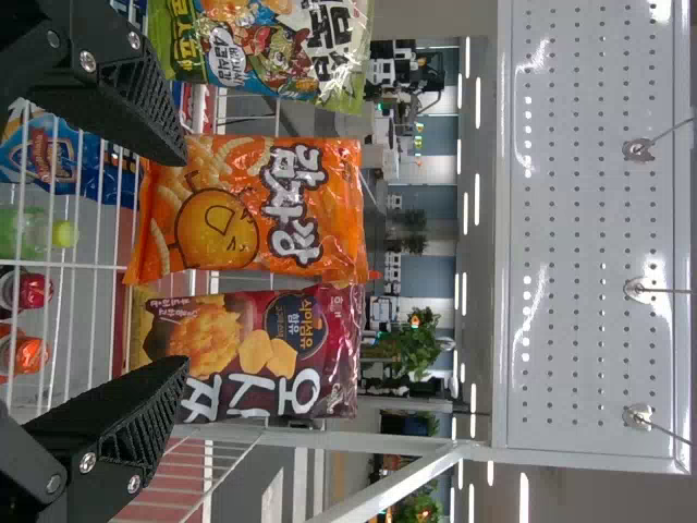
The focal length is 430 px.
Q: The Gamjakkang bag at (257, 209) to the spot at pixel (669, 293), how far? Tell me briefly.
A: Somewhere around 16.5in.
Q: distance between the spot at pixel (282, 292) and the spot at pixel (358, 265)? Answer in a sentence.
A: They're about 3.3in apart.
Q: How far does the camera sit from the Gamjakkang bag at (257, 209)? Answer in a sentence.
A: It's about 16.2in away.
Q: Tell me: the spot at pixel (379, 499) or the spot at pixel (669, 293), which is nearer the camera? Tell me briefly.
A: The spot at pixel (379, 499), I think.
